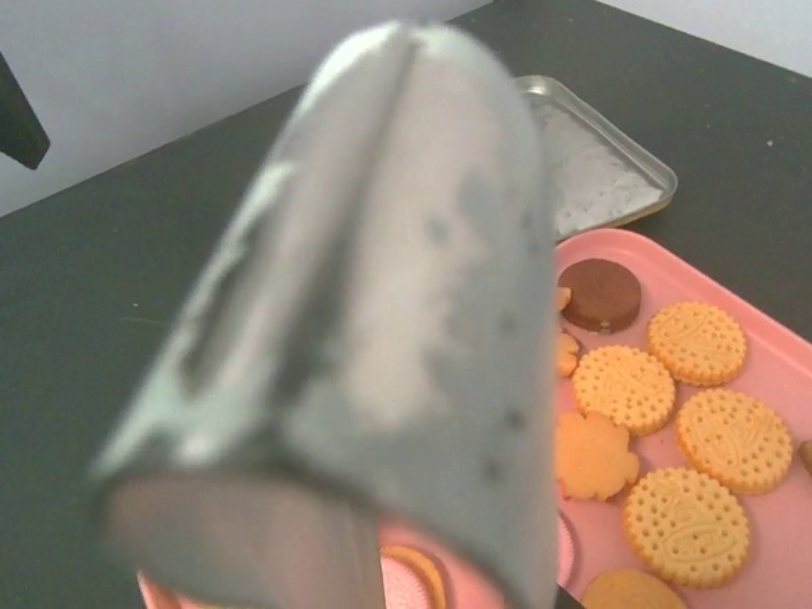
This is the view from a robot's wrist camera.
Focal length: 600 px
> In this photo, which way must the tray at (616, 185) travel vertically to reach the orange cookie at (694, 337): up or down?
down
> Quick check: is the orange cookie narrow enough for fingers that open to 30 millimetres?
nope
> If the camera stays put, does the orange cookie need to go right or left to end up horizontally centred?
left
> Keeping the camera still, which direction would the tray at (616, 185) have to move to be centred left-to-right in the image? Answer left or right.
left
